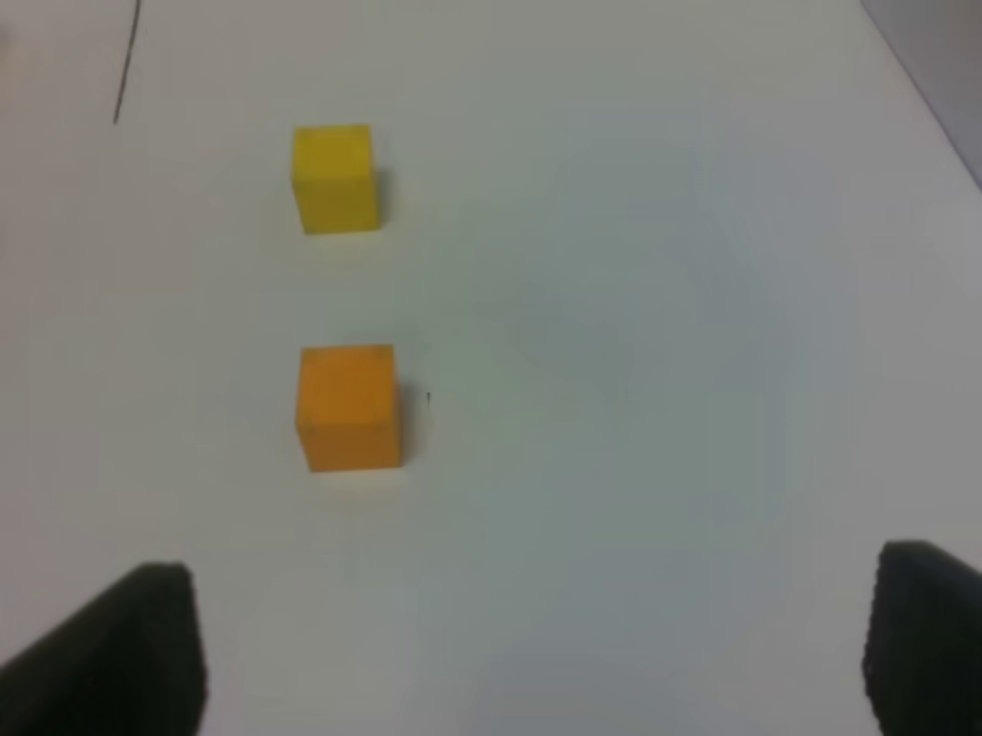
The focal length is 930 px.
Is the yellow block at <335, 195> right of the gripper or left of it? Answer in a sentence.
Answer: The yellow block at <335, 195> is positioned to the gripper's left.
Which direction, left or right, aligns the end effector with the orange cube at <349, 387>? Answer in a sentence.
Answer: Horizontally, the orange cube at <349, 387> is offset from the gripper to the left.
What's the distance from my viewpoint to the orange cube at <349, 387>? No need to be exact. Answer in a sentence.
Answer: The depth of the orange cube at <349, 387> is 39 centimetres.
